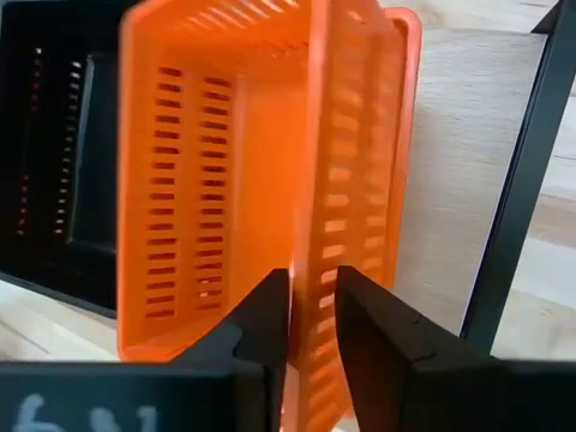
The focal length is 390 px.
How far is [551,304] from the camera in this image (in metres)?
0.315

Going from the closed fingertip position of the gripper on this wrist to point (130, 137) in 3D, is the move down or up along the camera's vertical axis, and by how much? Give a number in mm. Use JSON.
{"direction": "up", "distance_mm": 54}

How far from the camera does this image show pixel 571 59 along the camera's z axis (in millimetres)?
157

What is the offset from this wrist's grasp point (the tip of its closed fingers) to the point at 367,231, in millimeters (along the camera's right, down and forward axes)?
(21, -14, 21)

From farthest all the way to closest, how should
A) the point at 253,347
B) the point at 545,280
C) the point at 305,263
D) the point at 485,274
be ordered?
the point at 545,280 > the point at 485,274 > the point at 305,263 > the point at 253,347

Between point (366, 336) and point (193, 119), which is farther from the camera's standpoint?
point (193, 119)

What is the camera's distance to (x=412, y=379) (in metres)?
0.063

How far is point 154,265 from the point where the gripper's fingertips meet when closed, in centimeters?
10.2

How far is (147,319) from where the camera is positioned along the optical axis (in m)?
0.181

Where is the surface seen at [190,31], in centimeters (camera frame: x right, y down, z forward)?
(-4.3, -8.2, 17.0)

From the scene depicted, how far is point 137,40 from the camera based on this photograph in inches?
6.48

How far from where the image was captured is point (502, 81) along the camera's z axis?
199 mm

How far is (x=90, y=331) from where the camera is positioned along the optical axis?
18.55 inches

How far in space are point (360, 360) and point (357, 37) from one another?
3.37 inches

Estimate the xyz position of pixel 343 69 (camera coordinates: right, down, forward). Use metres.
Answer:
(0.015, -0.040, 0.105)

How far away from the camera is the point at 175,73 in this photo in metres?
0.180

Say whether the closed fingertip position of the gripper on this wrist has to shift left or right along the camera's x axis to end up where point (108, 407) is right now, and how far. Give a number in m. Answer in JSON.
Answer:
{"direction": "left", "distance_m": 0.021}

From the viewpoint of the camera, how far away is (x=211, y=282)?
0.211m

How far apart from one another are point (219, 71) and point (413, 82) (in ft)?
0.323

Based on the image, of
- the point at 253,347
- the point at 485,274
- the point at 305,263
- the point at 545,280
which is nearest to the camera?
the point at 253,347

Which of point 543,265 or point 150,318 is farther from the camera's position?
point 543,265

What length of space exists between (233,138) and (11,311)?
1.654 feet

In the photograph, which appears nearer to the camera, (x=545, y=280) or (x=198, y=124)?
(x=198, y=124)

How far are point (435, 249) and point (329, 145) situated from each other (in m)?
0.142

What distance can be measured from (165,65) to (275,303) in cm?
13.9

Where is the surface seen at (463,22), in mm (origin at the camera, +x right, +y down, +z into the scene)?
(148, -163, 331)

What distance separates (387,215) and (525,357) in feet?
0.866
